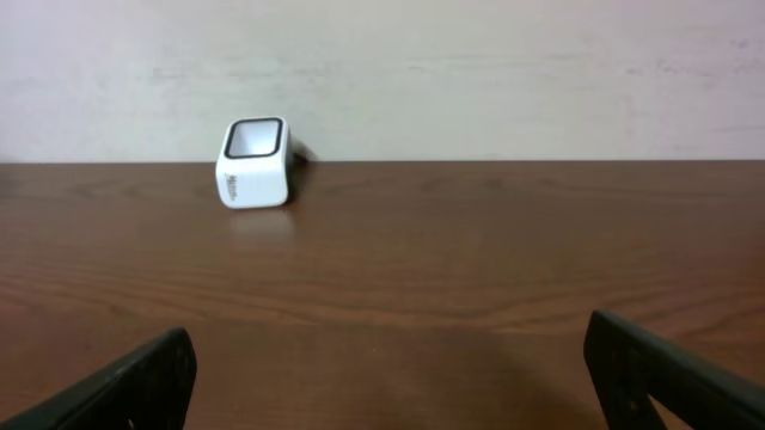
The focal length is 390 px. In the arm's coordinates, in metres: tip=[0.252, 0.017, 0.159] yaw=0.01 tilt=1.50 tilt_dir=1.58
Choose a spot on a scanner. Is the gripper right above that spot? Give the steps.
Scanner: pixel (254, 161)
Where the gripper would land: below the picture
Gap right in the picture ≈ -0.160 m
Gap up in the picture ≈ 0.381 m
Picture right, in the arm's axes = (cos(yaw), sin(yaw)) = (cos(0.01), sin(0.01)) = (1.000, 0.010)
Picture up, in the arm's axes = (-sin(yaw), cos(yaw)) = (-0.010, 1.000)
Move = gap right * picture right + gap up * picture up = -0.160 * (1.000, 0.010) + 0.381 * (-0.010, 1.000) = (-0.164, 0.379) m
Goal = tip + move = (0.252, 0.017) + (-0.164, 0.379) = (0.088, 0.396) m
Distance to move = sqrt((-0.164)^2 + 0.379^2) = 0.413 m
Lined up (within 0.02 m)? 0.413 >= 0.02, so no
